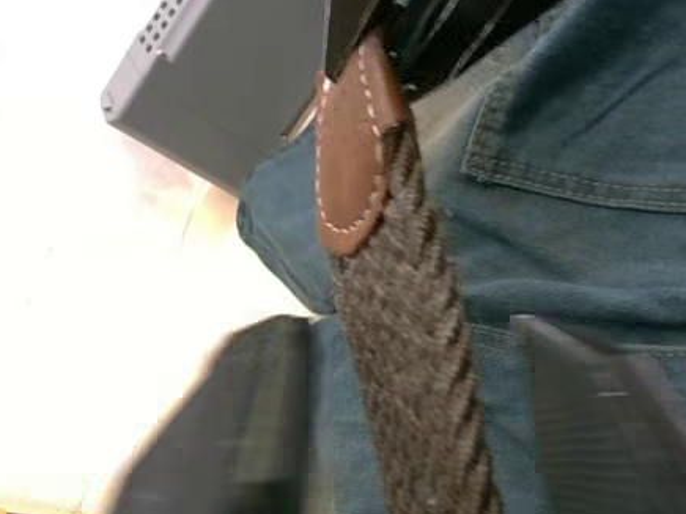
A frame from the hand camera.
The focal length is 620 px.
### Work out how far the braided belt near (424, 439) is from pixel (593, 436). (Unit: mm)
21 mm.

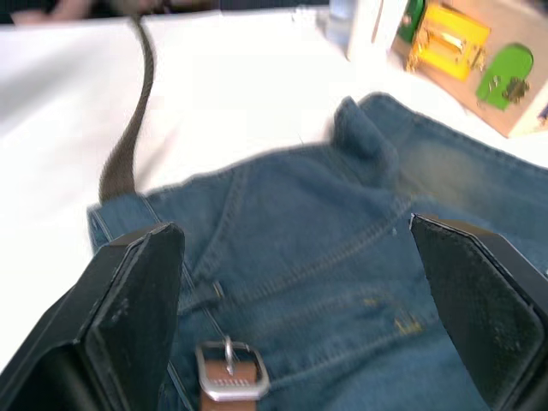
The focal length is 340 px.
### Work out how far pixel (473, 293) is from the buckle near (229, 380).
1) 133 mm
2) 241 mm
1

